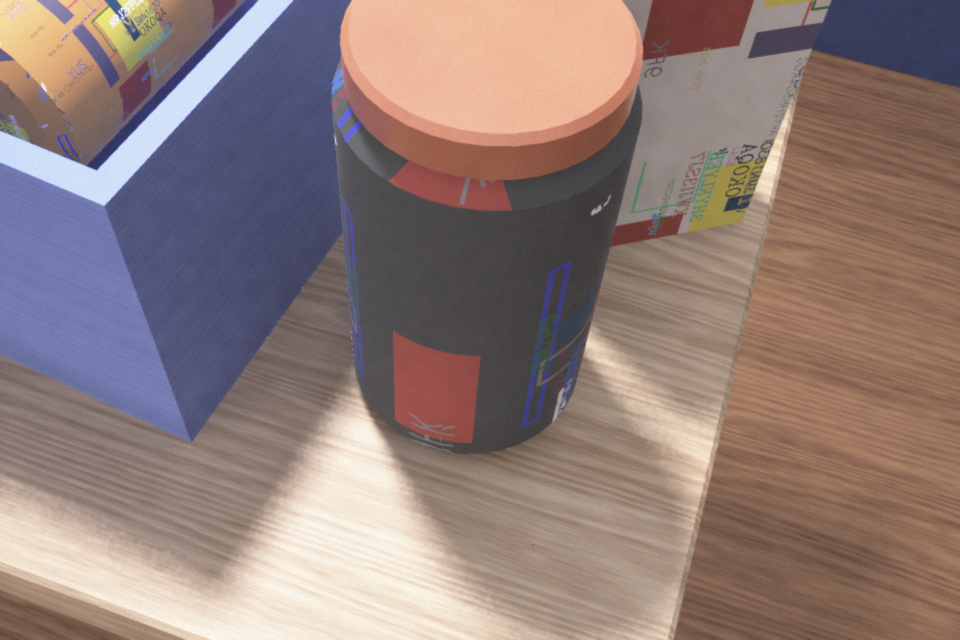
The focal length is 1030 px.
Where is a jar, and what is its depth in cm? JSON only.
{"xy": [480, 204], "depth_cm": 24.2}
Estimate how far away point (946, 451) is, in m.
1.445
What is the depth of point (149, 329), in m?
0.291
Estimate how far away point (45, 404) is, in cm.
35.1
